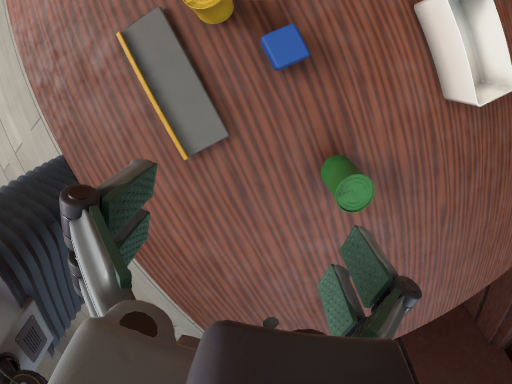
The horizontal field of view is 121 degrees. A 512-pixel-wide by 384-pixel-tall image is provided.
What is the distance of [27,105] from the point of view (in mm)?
1032

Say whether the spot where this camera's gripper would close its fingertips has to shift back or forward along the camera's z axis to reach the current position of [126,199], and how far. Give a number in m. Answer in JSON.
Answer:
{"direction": "back", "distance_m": 0.043}

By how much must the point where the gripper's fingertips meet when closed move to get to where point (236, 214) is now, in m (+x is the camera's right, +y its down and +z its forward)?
(-0.029, 0.016, 0.291)

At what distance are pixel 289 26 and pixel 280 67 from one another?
57mm

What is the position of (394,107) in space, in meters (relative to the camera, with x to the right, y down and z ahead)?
(0.228, -0.139, 0.338)

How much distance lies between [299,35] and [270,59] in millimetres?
51

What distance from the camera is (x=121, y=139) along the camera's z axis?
0.370 metres

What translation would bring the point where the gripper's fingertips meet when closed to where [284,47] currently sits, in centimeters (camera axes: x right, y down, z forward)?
(4.1, -20.6, 13.4)

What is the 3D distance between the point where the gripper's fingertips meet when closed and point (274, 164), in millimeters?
263

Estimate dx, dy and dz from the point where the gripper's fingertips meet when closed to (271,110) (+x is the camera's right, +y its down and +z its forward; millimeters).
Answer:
(28, -146, 216)

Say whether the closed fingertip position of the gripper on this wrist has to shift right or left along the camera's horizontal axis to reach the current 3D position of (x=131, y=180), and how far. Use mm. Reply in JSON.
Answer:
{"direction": "left", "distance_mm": 48}

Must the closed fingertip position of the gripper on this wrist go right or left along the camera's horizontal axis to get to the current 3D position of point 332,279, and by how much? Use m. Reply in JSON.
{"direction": "right", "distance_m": 0.051}

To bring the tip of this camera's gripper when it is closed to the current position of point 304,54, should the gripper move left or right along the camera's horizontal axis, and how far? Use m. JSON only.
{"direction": "right", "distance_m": 0.067}

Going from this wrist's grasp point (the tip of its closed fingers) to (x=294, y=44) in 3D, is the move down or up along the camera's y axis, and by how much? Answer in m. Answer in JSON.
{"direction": "up", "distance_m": 0.210}

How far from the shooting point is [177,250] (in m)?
0.464

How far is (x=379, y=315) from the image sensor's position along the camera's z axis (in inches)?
2.64

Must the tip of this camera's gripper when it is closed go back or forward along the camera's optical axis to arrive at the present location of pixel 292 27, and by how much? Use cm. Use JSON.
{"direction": "forward", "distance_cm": 12.2}

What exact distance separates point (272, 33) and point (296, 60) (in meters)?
0.047

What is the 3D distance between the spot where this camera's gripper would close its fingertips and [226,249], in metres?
0.340

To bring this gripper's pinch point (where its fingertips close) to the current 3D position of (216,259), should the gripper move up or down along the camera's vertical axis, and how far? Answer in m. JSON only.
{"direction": "down", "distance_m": 0.112}
